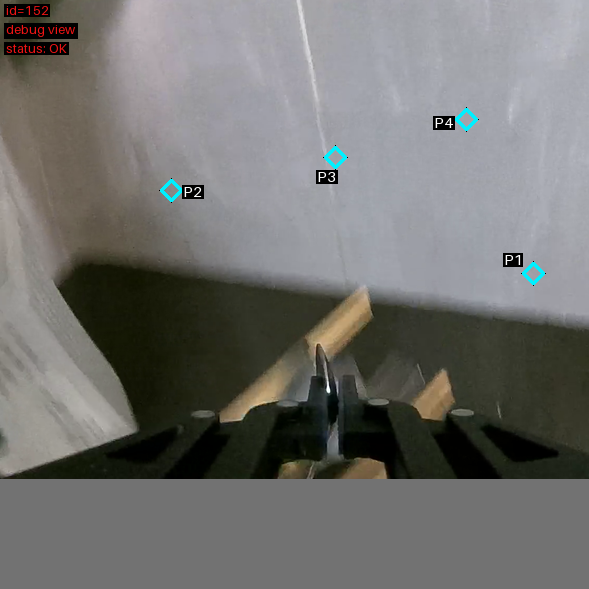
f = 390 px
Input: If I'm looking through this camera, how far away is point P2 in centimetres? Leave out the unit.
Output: 33
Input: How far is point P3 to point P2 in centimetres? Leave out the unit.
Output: 16
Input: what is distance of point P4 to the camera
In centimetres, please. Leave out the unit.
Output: 19
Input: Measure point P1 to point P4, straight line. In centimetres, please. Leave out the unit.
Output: 11
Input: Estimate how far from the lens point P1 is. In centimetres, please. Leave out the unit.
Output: 22
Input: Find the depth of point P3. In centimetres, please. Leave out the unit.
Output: 24
